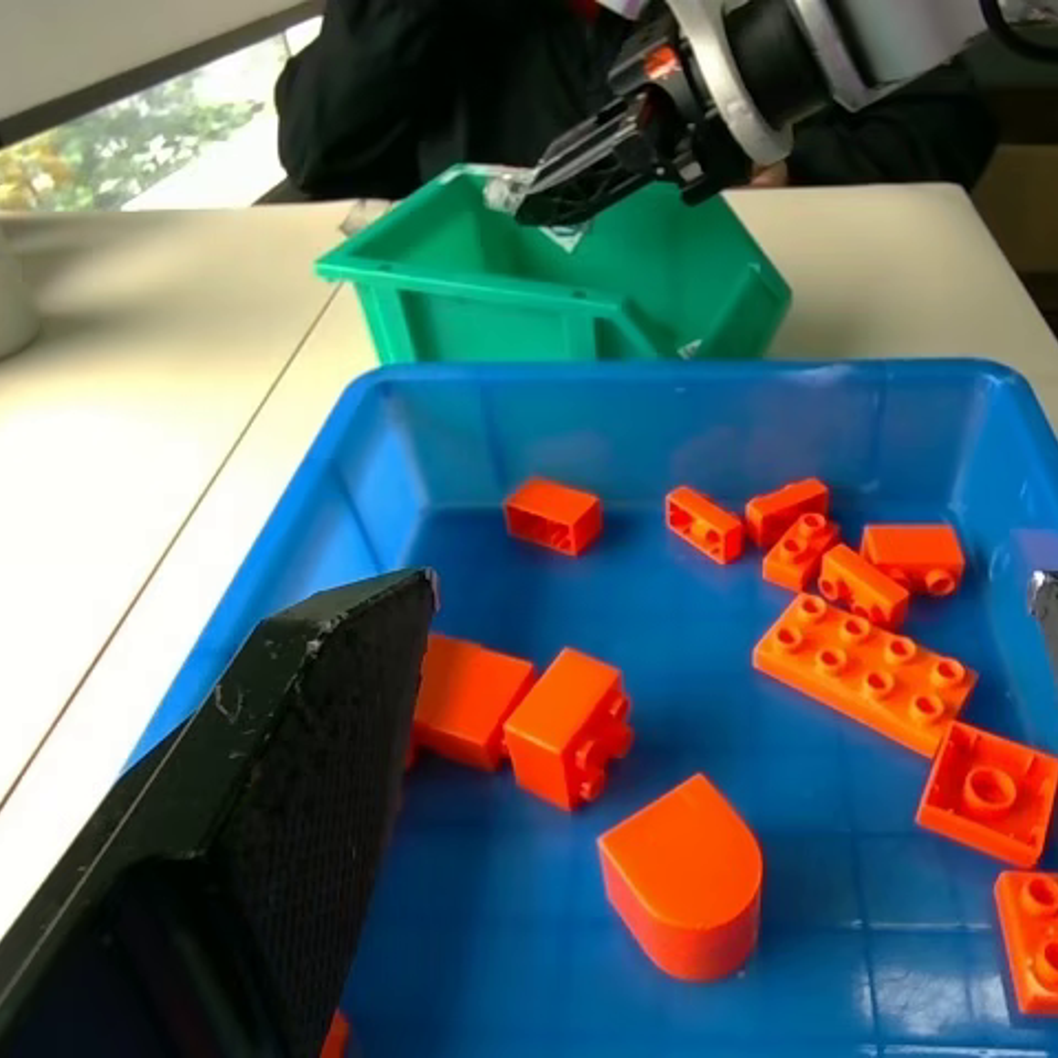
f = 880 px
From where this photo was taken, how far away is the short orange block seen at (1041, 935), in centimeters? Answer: 19.7 centimeters
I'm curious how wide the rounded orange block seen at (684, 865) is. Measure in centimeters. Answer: 3.6 centimeters
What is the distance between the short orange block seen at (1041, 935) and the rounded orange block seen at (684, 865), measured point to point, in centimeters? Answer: 8.4 centimeters
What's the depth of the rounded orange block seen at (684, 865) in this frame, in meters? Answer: 0.194 meters
